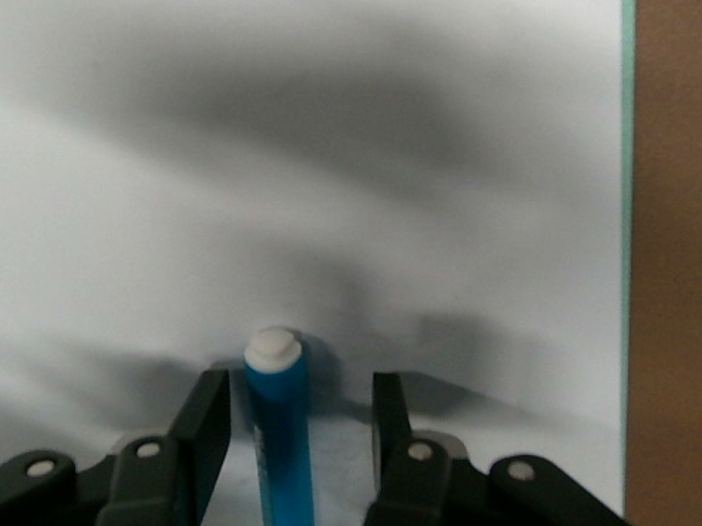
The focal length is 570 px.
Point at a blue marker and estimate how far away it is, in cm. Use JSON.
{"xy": [277, 374], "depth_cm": 14.8}
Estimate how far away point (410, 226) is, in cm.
14.9
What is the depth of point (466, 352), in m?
0.159
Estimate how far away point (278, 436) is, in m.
0.154
